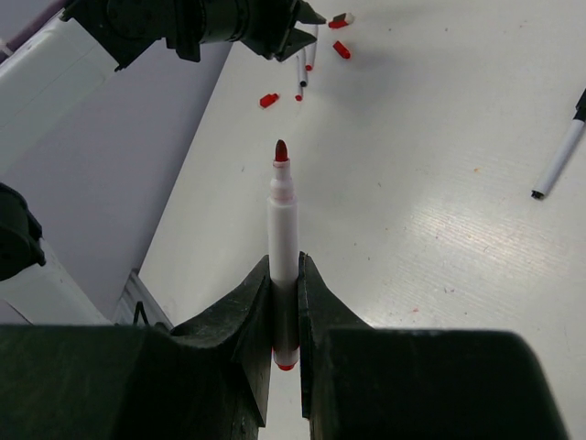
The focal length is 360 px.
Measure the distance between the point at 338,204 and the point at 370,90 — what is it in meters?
0.157

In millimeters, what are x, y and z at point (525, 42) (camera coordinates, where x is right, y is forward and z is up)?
(222, 351, 173)

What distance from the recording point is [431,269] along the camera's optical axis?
359mm

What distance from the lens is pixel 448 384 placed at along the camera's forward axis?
0.031m

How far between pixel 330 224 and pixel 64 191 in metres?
0.535

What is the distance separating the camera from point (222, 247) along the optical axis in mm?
606

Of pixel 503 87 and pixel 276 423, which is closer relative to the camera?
pixel 503 87

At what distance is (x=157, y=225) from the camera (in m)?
0.815

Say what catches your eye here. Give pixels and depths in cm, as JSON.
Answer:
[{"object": "black-ended pen", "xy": [558, 154], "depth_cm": 30.3}, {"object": "red-tipped pen", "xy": [282, 215], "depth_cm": 10.2}, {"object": "worktop", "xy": [439, 211], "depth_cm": 36.7}]

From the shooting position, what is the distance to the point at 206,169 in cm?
70.6

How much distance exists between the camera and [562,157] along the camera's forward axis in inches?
11.88

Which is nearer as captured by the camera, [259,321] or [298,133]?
[259,321]

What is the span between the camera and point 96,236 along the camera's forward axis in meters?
0.740

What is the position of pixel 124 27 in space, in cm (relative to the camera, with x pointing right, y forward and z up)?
(-15.0, 30.3, 16.2)

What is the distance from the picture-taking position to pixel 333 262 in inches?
17.44

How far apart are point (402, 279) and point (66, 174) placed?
0.637 m

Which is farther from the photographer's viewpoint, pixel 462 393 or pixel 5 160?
pixel 5 160

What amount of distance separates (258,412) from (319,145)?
1.510 feet
